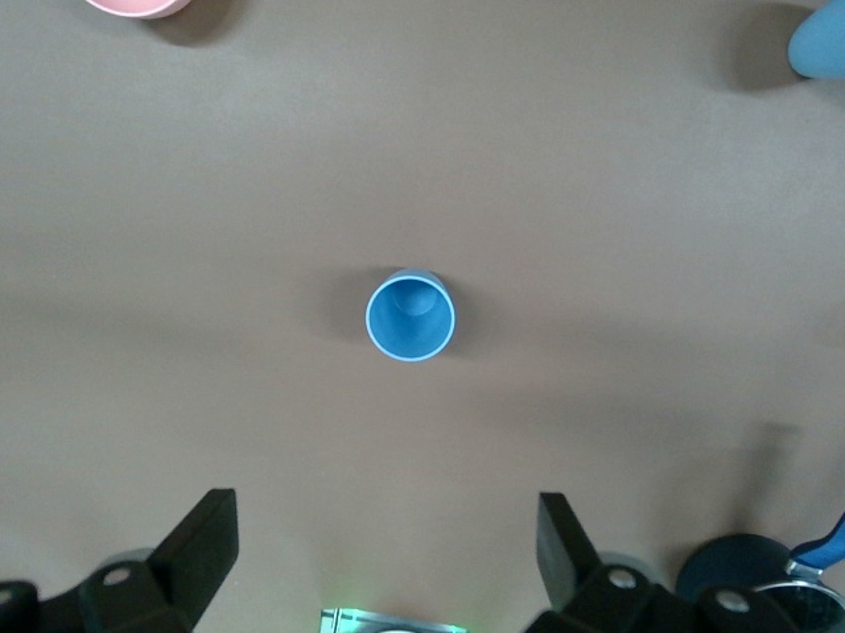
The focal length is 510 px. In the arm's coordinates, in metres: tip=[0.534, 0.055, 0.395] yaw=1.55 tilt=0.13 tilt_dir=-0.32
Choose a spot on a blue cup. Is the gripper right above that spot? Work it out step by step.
Blue cup: pixel (412, 309)
Going straight down, the gripper lands at: (425, 287)
Offset right in the image ≈ -0.015 m
Offset up in the image ≈ -0.023 m
Image right, in the arm's axes = (cos(yaw), sin(yaw)) = (cos(1.55), sin(1.55)) = (0.021, 1.000)
Image up, in the arm's axes = (-sin(yaw), cos(yaw)) = (-1.000, 0.021)
Move = offset right · image right + offset up · image up = -0.015 · (0.021, 1.000) + (-0.023) · (-1.000, 0.021) = (0.023, -0.015) m
Goal = tip + move = (0.534, 0.055) + (0.023, -0.015) = (0.557, 0.040) m
Distance to move = √(0.023² + (-0.015)²) = 0.027 m
Lined up (within 0.02 m)? 0.027 ≥ 0.02, so no
